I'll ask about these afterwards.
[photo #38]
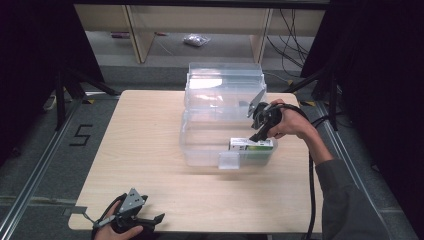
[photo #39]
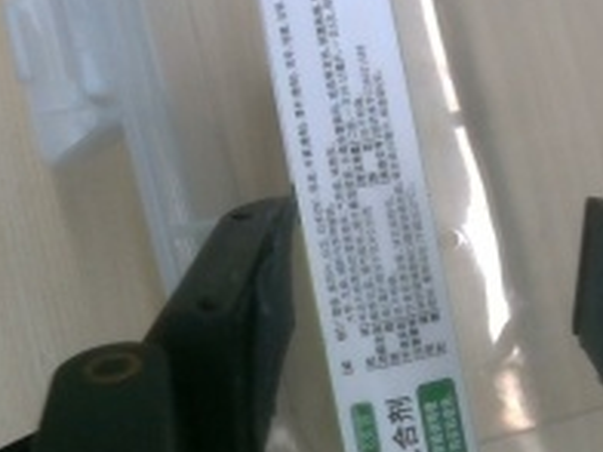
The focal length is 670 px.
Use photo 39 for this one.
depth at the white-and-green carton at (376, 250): 14.0 cm
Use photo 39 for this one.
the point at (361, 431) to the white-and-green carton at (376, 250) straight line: 3.8 cm
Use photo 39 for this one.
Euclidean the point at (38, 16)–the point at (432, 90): 13.0 cm
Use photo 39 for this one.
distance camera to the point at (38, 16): 18.7 cm
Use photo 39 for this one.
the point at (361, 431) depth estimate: 13.9 cm
